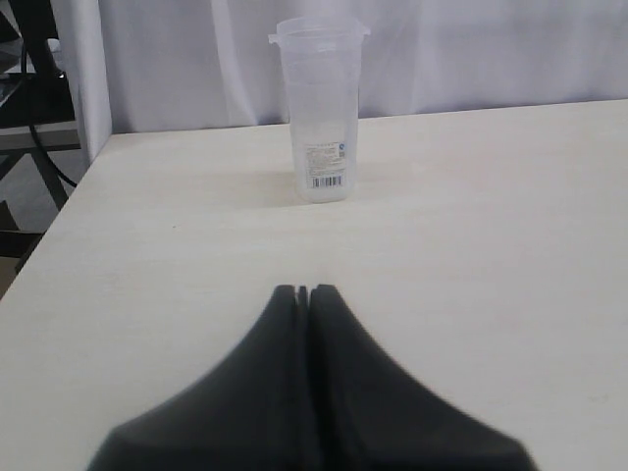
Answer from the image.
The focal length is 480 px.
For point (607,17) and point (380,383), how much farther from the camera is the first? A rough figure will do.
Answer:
By about 566 mm.
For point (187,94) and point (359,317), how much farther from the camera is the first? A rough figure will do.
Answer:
By about 275 mm.
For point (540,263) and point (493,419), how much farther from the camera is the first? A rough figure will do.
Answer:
By about 114 mm.
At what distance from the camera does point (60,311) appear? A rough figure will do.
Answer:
Maybe 387 mm.
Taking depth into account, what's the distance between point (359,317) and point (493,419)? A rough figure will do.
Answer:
Close to 112 mm.
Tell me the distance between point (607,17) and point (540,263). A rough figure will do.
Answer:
Around 424 mm.
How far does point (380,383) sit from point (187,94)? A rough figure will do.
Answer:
The distance is about 622 mm.
